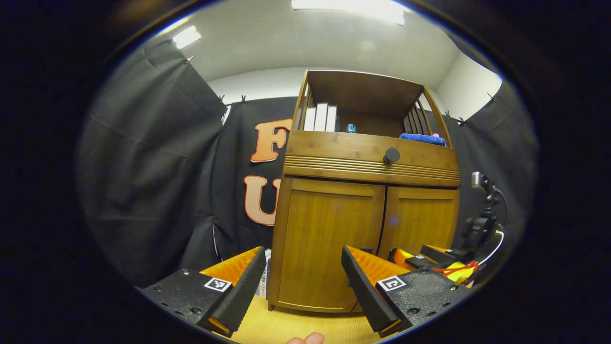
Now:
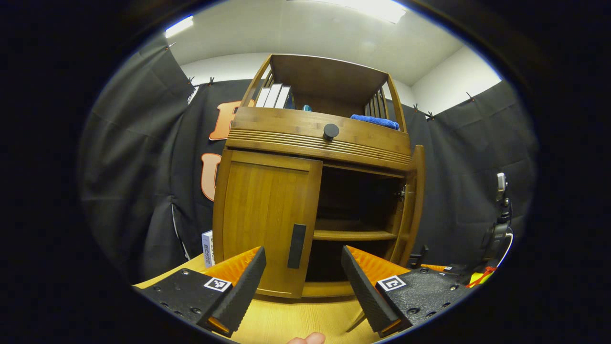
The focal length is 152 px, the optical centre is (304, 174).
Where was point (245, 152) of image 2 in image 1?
[305, 180]
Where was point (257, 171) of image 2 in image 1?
[321, 199]
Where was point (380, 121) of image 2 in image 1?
[429, 138]
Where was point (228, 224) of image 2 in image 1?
[289, 251]
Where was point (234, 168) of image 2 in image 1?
[295, 197]
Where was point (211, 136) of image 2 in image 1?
[253, 158]
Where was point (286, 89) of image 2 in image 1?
[333, 109]
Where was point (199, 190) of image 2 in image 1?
[243, 212]
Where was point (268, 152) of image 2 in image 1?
[330, 179]
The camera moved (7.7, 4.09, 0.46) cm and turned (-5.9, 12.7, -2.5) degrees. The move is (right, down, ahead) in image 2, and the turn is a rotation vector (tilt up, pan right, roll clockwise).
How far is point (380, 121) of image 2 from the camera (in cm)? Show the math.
In image 1: (429, 138)
Lens distortion: too large to triangulate
Estimated depth ≈ 44.1 cm
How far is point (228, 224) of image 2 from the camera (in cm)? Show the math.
In image 1: (289, 251)
Lens distortion: too large to triangulate
Estimated depth ≈ 36.9 cm
